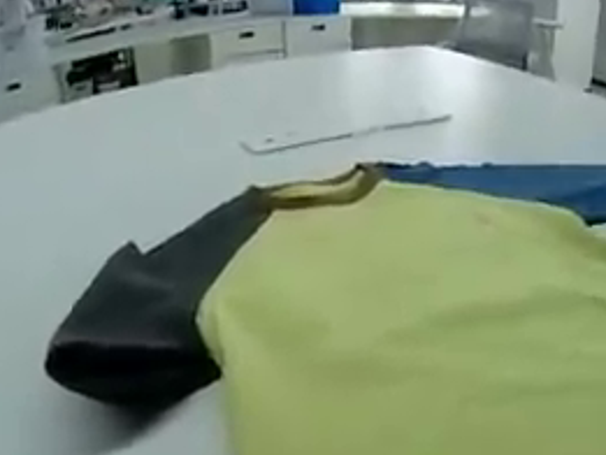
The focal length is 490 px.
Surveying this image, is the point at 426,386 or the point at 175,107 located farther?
the point at 175,107

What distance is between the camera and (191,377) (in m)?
0.257

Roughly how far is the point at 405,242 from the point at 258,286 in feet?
0.398

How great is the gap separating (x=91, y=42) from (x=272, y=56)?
1085 millimetres

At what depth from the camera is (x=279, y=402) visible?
0.239 meters

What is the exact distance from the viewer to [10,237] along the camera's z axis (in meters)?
0.446

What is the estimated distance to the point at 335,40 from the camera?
257.4 cm

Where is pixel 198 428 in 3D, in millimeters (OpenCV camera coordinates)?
(-56, 102, 235)

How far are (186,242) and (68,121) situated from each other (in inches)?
24.18

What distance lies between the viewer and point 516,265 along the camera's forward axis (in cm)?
33.9

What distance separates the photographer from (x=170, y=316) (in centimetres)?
28.5

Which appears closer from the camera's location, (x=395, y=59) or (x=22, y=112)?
(x=395, y=59)

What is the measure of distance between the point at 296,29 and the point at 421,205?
2.297m

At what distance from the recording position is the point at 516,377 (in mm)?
245

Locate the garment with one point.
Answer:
(449, 393)

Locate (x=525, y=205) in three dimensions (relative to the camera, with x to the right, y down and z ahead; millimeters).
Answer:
(200, -24, 410)

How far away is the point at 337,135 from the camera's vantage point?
619 mm

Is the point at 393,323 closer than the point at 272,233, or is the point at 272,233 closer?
the point at 393,323
